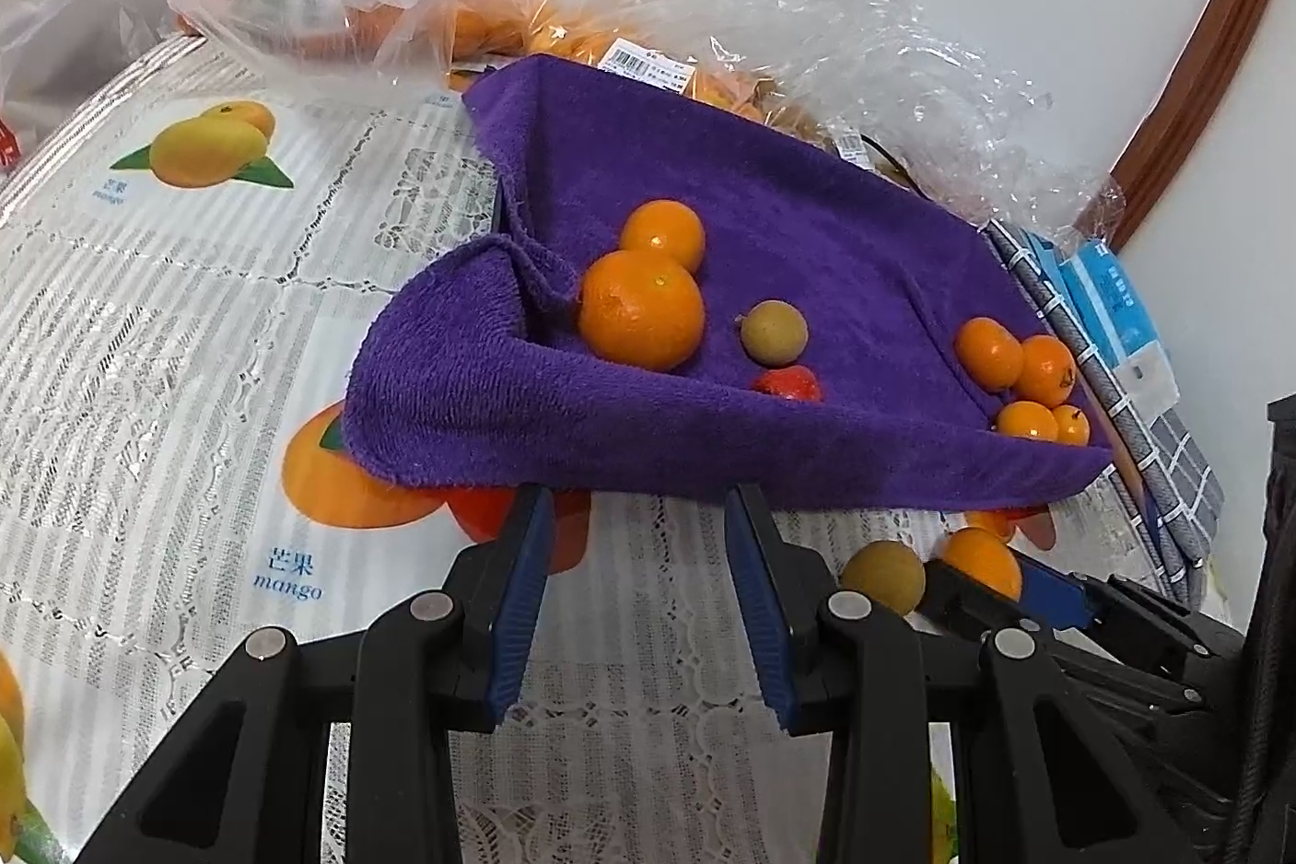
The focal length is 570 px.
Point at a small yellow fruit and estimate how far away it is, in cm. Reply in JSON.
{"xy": [774, 332], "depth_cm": 19.8}
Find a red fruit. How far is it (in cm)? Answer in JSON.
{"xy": [794, 382], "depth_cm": 17.6}
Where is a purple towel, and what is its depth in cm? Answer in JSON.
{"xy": [476, 382], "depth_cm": 12.5}
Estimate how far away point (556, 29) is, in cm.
32.7
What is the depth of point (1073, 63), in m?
0.42
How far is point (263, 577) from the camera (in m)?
0.10
